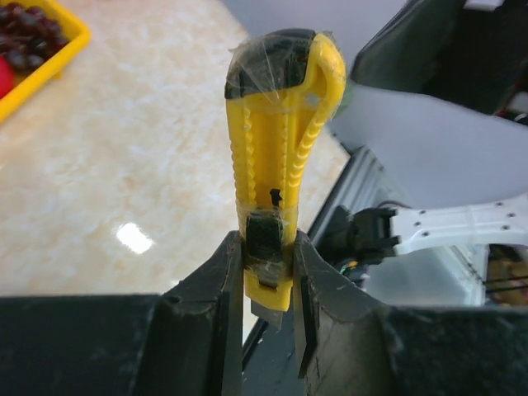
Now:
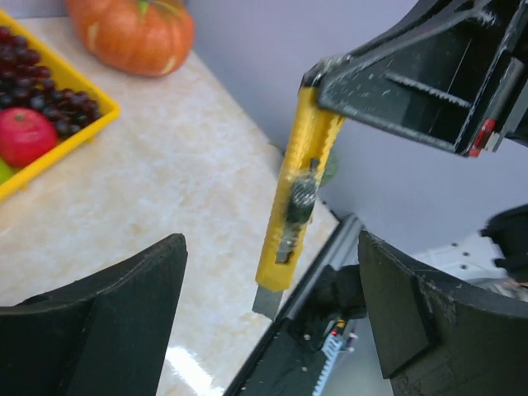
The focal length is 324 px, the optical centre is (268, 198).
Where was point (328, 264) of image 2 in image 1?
[340, 204]
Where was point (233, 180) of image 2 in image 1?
hidden
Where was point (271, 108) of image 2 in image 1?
[274, 22]
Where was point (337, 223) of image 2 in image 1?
[348, 157]
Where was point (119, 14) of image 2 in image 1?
out of view
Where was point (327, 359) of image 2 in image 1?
hidden
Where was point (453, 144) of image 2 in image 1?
moved
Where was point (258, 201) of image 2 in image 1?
hidden
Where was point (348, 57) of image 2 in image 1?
moved
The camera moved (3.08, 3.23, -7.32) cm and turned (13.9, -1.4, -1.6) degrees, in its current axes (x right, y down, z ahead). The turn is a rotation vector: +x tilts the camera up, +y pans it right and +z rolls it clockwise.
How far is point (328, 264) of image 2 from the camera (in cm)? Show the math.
Match in image 1: (340, 204)
Lens distortion: small
Without the rotation = (340, 204) rotated by (-13.9, 1.4, 1.6) degrees = (350, 287)
Shift in y = 287 - 264 = 23 px
Pixels from centre = 287 - 198 = 89 px
Depth = (focal length * move down - pixels from centre * move ahead) / shift = (324 * 3.23 - 89 * (-7.32)) / 23 = (1046.52 - (-651.48)) / 23 = 1698 / 23 = 73.8 cm
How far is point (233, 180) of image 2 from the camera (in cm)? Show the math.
Match in image 1: hidden, so can't triangulate
Depth ≈ 69.0 cm
